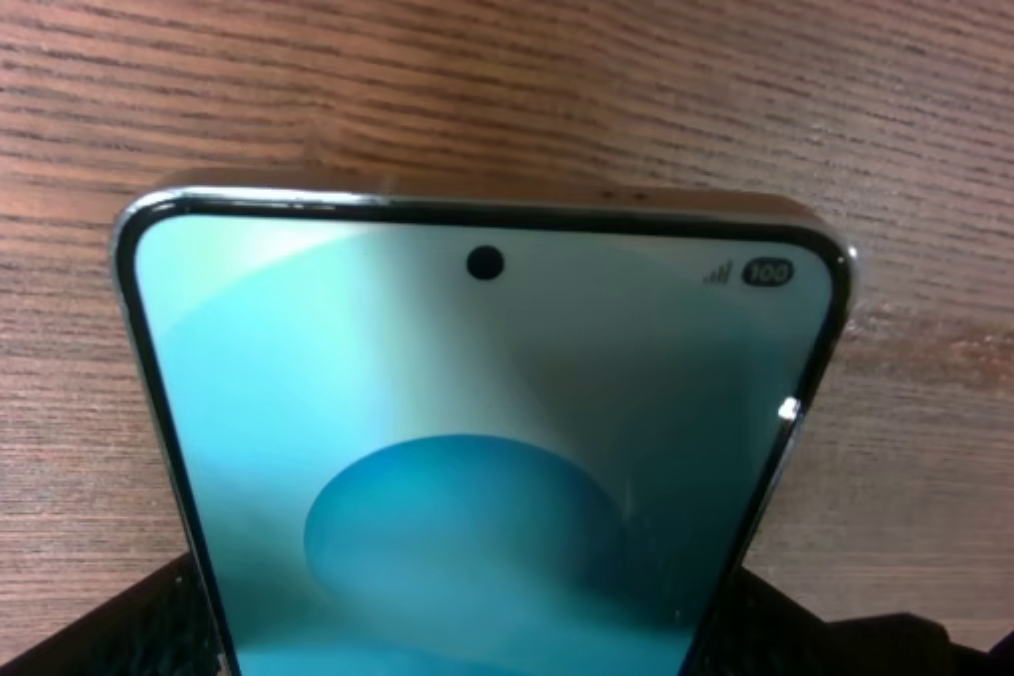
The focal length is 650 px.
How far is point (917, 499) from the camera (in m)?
0.168
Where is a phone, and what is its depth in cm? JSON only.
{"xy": [484, 375], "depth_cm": 6.7}
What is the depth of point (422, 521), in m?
0.077
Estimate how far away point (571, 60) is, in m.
0.103
